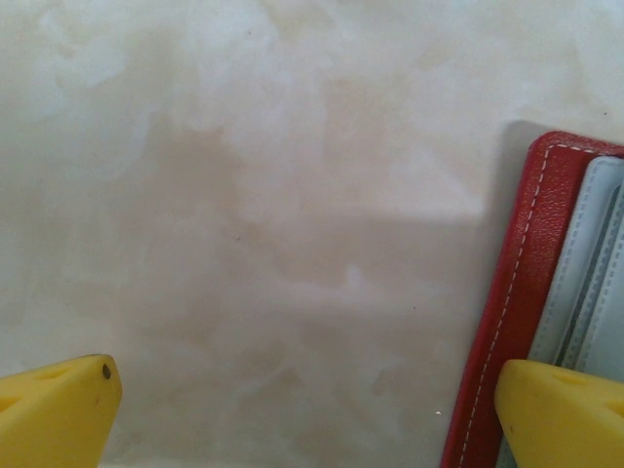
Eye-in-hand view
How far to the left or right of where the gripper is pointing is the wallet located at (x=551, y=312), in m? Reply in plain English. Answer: To line the gripper up with the wallet located at (x=551, y=312), it needs to move 0.056 metres right.
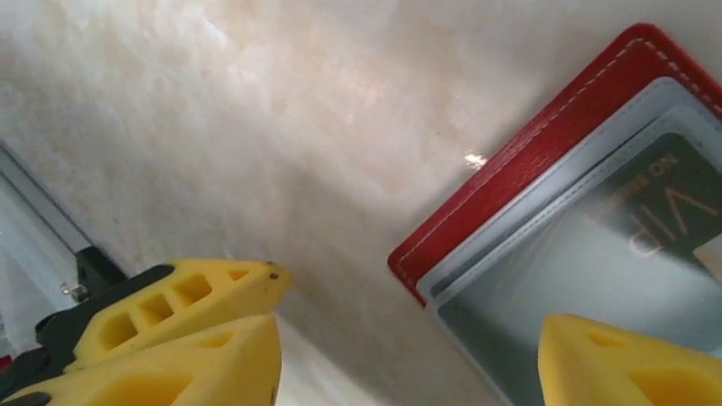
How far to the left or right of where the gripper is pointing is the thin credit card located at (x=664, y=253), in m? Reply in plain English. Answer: To line the gripper up with the thin credit card located at (x=664, y=253), it needs to move 0.058 metres right.
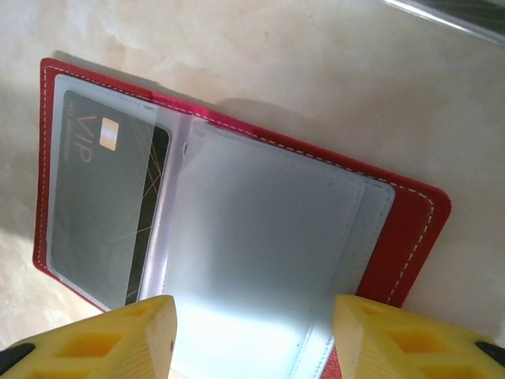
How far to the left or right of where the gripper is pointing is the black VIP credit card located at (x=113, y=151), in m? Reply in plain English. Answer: To line the gripper up with the black VIP credit card located at (x=113, y=151), it needs to move 0.056 metres left.
